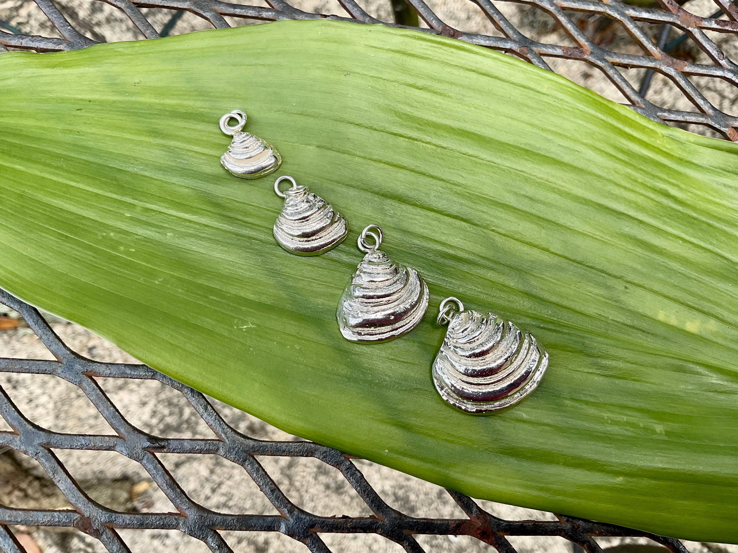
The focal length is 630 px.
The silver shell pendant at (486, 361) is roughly 2 cm across.
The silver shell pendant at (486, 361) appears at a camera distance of 15 cm.
